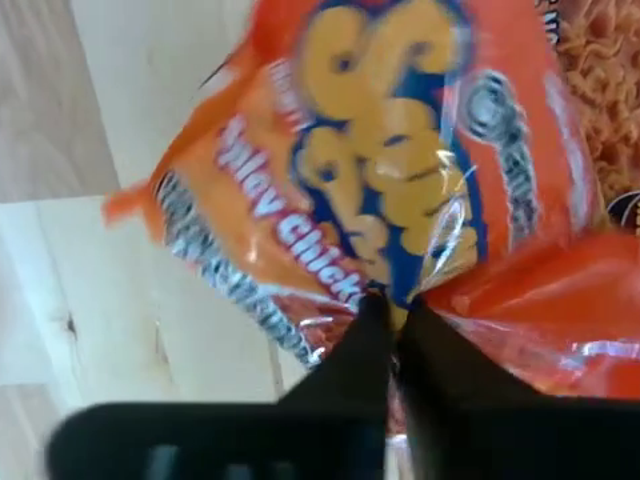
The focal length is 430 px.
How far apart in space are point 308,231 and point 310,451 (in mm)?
65

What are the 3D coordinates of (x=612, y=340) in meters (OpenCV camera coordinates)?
(0.072, 0.025, 0.100)

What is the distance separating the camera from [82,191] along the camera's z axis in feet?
0.48

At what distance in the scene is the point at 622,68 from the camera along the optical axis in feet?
0.32

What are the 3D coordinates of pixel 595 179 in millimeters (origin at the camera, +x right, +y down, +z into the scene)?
(69, -15, 103)

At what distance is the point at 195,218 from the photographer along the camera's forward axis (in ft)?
0.33

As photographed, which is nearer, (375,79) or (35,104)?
(375,79)

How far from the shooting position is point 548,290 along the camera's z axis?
0.318ft

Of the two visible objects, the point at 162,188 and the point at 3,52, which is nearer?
the point at 162,188

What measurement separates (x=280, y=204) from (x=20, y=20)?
10.2 centimetres

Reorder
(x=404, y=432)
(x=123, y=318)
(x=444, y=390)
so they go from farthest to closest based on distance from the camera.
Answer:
(x=123, y=318), (x=404, y=432), (x=444, y=390)

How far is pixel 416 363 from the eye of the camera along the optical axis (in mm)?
72

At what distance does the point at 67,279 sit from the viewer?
0.16 m

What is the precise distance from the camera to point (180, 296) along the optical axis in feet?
0.52

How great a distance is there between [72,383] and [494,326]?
0.16 meters

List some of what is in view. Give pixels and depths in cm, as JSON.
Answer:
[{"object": "orange-red packet", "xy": [370, 175], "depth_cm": 9.1}]

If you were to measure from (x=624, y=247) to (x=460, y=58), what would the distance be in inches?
2.42

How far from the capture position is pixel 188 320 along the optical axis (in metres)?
0.16
